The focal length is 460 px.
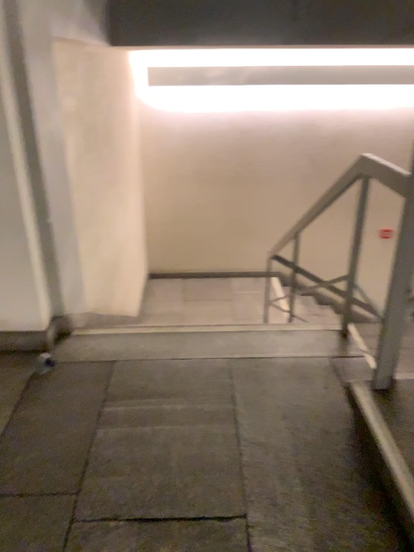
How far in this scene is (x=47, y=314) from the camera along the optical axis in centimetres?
240

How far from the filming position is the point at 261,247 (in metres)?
3.61

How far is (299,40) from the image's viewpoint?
4012mm

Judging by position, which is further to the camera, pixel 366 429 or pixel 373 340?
pixel 373 340

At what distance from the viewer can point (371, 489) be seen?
155 centimetres

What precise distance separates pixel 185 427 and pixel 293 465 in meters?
0.44

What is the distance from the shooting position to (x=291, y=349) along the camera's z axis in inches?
92.4

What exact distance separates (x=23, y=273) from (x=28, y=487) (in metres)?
1.05

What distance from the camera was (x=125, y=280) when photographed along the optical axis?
11.7ft

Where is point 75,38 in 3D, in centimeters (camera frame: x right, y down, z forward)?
(-66, -116, 232)

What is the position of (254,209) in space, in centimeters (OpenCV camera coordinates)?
(37, -46, 353)

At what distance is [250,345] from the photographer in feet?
7.81

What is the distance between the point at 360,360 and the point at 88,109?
1.97 m

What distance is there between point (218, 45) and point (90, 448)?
3.54 meters

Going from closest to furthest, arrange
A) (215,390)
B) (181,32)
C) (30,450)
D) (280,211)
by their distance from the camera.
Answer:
(30,450) < (215,390) < (280,211) < (181,32)

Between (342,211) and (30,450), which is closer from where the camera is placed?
(30,450)

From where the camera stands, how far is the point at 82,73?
2.43 metres

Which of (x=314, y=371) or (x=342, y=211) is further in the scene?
(x=342, y=211)

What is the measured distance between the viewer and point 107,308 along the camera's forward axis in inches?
134

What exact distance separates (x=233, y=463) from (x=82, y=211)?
1489 mm

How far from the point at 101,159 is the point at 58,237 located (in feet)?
3.39

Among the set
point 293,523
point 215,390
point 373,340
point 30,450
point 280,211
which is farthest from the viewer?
point 280,211

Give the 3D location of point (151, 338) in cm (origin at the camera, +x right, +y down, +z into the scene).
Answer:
(-29, 36, 243)
